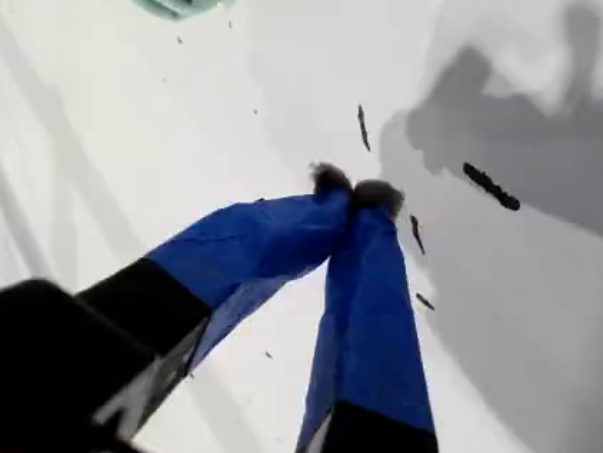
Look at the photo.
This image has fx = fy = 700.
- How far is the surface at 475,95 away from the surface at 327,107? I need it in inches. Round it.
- Somewhere around 2 inches.
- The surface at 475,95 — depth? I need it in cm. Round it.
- I'd estimate 17 centimetres.
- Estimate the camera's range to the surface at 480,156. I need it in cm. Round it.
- Estimated at 17 centimetres.
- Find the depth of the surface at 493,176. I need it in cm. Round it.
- 17 centimetres or so.
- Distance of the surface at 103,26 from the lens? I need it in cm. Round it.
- It's about 35 centimetres away.
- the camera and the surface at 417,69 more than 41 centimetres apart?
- No
